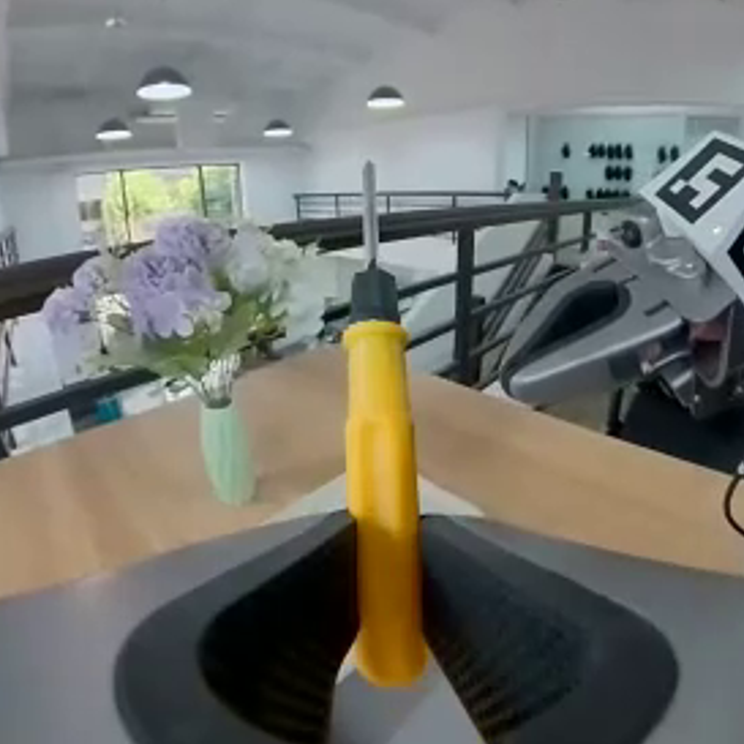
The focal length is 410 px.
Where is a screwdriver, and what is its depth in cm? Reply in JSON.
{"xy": [382, 489], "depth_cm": 10.9}
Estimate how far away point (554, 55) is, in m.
4.435
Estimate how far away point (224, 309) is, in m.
0.339
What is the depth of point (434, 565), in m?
0.098
